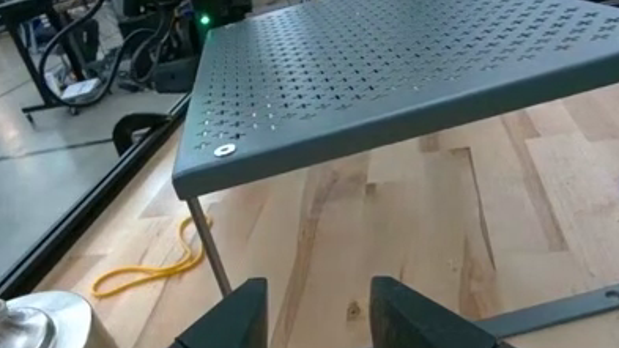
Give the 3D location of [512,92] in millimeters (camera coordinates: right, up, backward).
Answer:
(78, 31, -204)

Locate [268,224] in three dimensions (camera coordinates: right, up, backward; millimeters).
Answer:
(-34, -41, -413)

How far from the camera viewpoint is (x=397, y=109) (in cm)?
20.3

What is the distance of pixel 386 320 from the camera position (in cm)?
9.4

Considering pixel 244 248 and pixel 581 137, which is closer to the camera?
pixel 244 248

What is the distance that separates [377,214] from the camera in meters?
0.392

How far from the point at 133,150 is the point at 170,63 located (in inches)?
6.66

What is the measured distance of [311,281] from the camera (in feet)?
1.117

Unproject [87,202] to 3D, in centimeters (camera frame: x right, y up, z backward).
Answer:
(-22.7, -2.9, -50.5)

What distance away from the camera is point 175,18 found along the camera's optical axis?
1.657 ft

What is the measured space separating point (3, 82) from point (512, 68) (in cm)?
584.9

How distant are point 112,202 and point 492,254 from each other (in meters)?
0.380

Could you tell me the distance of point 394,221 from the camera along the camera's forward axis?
37.9 centimetres

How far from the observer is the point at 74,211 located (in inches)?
19.21

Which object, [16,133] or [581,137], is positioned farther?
[16,133]

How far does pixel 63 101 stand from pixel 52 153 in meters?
0.908

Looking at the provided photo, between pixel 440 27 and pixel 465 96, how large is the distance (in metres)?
0.099

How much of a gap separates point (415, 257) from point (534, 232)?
77 millimetres

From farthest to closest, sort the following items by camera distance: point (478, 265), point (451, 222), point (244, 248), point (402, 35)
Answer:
point (244, 248) > point (451, 222) > point (478, 265) > point (402, 35)

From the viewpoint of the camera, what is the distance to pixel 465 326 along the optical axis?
3.18 inches

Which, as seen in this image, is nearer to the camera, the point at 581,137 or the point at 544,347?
the point at 544,347

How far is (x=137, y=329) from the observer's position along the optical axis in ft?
1.096

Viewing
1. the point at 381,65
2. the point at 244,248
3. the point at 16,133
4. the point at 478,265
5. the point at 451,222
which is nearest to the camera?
the point at 381,65
